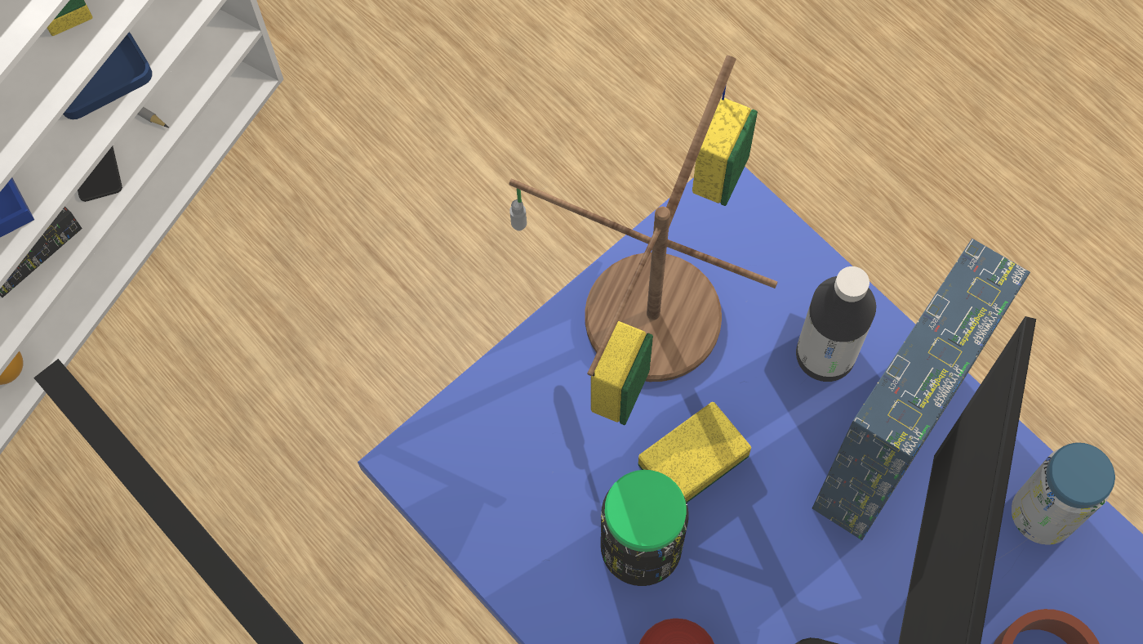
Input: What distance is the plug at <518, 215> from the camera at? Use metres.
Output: Approximately 1.55 m
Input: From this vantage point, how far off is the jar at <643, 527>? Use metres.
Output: Approximately 1.43 m
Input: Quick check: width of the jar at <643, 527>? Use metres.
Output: Approximately 0.08 m
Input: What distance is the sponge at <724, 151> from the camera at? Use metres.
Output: Approximately 1.50 m
